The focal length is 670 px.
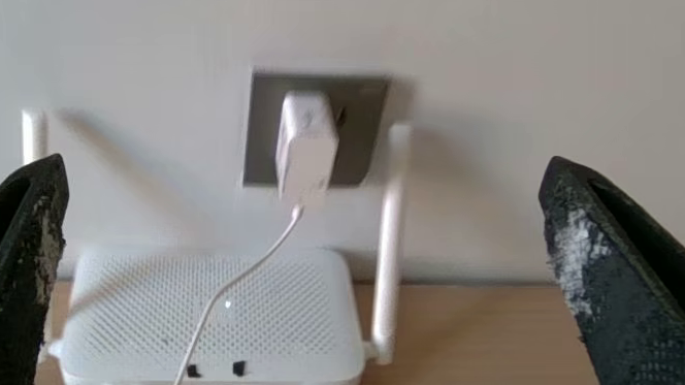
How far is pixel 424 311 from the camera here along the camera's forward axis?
0.537m

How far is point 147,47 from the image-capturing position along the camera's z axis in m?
0.397

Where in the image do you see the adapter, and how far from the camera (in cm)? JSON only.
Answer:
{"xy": [304, 149], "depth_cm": 39.6}

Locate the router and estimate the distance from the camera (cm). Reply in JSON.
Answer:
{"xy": [284, 321], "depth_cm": 48.0}

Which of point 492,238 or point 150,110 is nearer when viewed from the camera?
point 150,110

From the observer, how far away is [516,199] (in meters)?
0.529

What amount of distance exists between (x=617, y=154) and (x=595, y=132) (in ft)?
0.102

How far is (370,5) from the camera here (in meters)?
0.411

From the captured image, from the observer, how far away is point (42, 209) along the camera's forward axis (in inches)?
3.98

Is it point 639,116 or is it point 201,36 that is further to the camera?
point 639,116

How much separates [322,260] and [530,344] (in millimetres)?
167

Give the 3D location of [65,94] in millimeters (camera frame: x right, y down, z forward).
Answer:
(-175, -62, 405)

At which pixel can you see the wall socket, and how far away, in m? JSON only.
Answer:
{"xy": [366, 132], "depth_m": 0.445}

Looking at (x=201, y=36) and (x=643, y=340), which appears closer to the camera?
(x=643, y=340)

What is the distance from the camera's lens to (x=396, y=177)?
1.478ft

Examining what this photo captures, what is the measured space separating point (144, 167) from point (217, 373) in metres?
0.148

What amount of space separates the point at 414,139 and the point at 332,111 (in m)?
0.075

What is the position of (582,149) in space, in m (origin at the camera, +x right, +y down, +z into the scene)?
(0.169, -0.031, 0.510)

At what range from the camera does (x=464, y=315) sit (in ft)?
1.763

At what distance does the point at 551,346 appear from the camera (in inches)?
20.61
